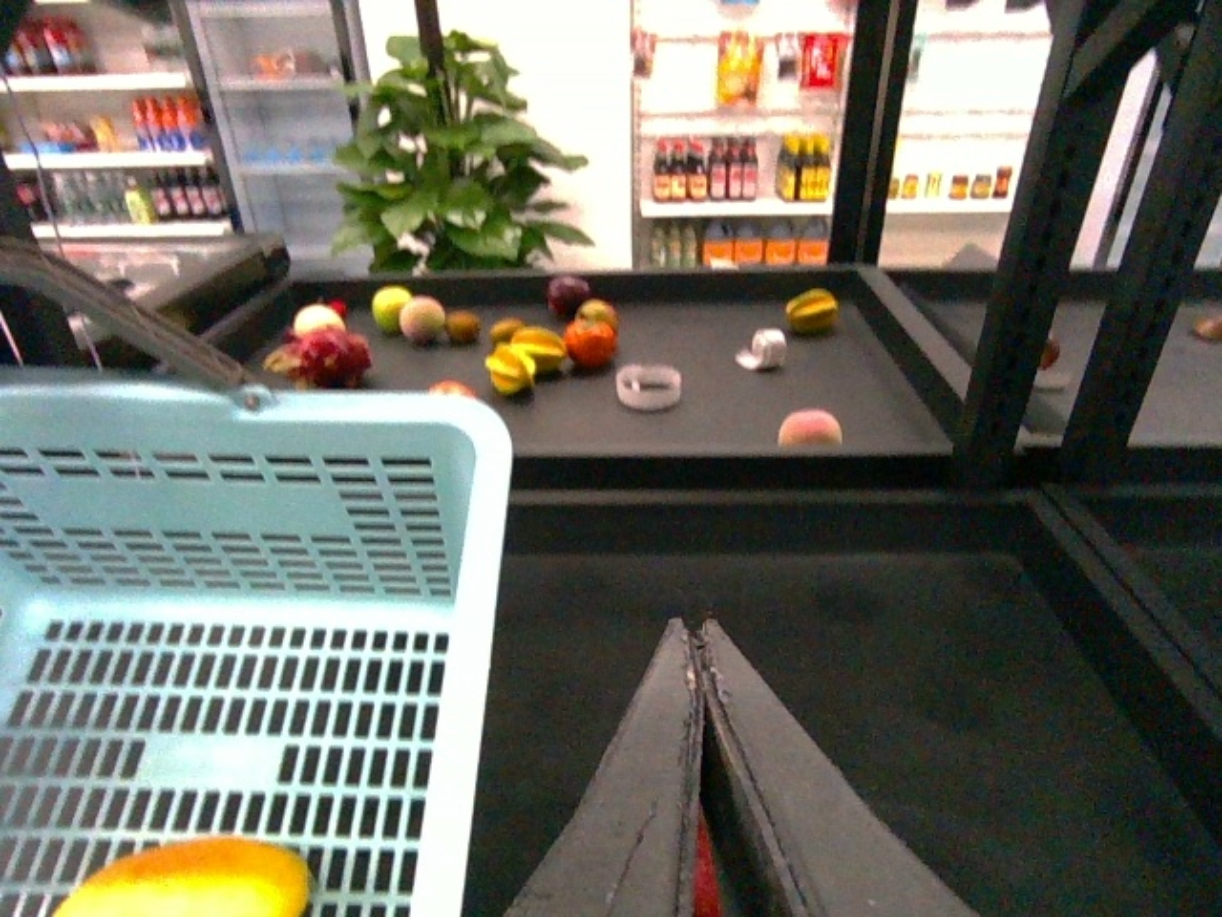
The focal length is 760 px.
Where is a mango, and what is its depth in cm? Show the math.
Pixel: (191, 877)
Endpoints: (92, 876), (310, 876)
Size in pixels = 310 - 92 = 218 px
Real size ≈ 10.7 cm
Depth = focal length * real size / size in pixels = 760 * 10.7 / 218 = 37.3 cm
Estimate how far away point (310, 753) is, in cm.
49.2
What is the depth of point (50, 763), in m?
0.47
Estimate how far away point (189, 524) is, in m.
0.46
